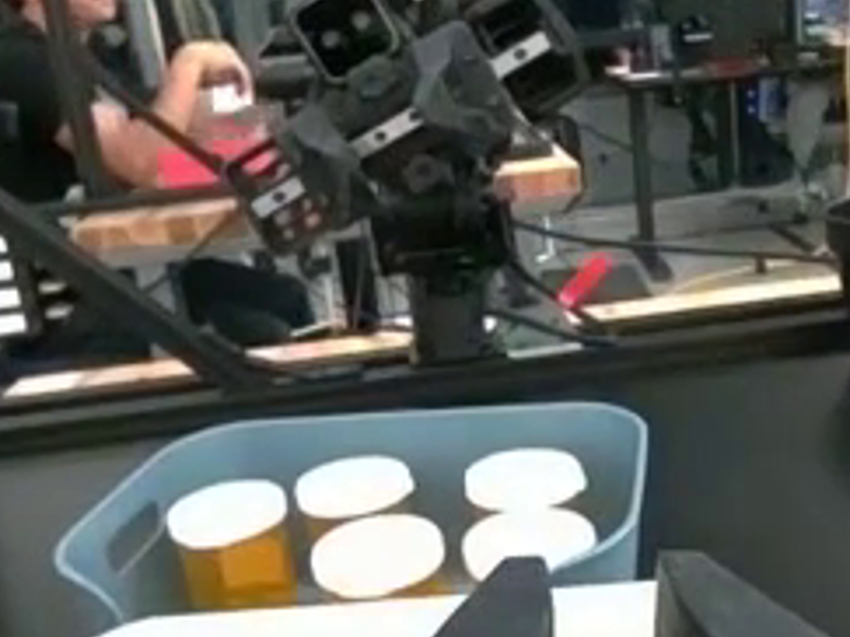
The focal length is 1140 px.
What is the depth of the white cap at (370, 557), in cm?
39.4
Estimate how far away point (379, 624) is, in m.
0.32
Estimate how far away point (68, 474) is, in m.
0.70
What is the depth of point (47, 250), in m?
0.71
